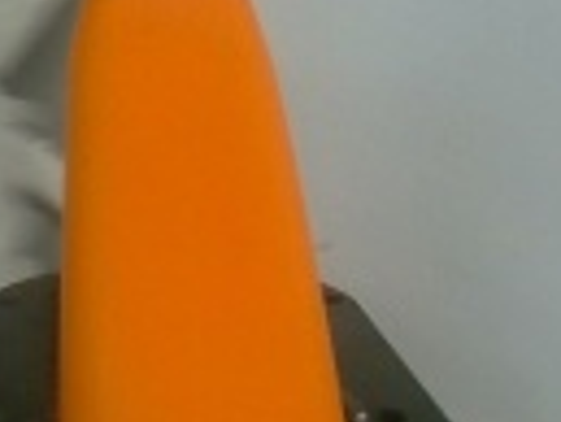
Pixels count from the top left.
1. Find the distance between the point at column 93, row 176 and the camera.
around 9.1 cm
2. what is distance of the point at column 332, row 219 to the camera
around 18.4 cm
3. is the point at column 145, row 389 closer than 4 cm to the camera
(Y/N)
N
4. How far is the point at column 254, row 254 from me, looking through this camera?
around 8.6 cm
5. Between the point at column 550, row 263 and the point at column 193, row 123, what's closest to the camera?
the point at column 193, row 123
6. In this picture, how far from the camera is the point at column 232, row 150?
around 9.4 cm
